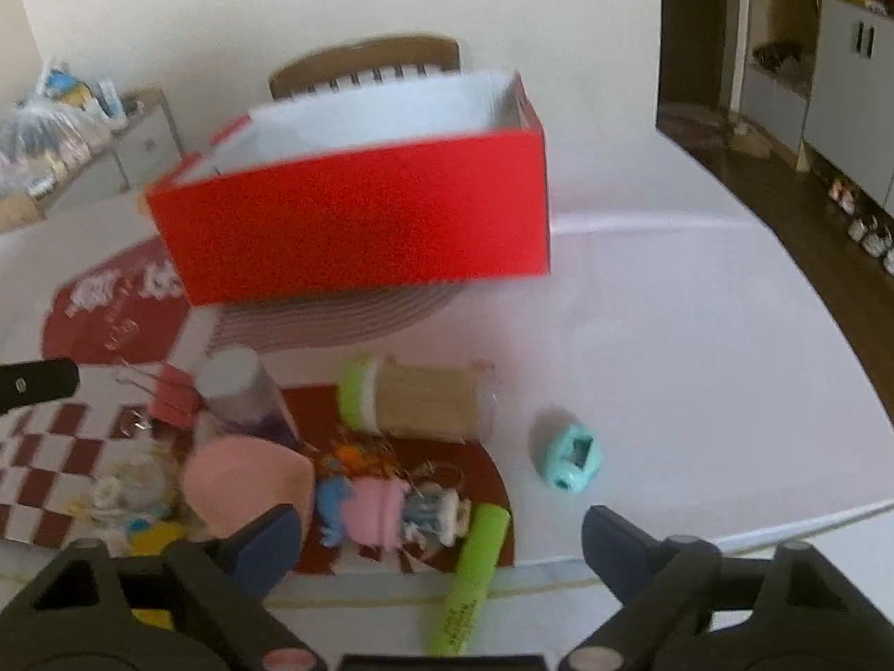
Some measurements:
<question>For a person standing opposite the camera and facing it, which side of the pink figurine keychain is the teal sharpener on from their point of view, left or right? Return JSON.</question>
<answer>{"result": "left"}</answer>
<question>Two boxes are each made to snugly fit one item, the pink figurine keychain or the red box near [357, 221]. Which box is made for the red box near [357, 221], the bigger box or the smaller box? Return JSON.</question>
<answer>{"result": "the bigger box"}</answer>
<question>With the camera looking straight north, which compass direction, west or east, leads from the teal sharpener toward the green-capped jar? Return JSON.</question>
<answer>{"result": "west"}</answer>
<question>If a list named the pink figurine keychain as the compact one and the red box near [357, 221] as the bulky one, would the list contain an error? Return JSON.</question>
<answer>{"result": "no"}</answer>
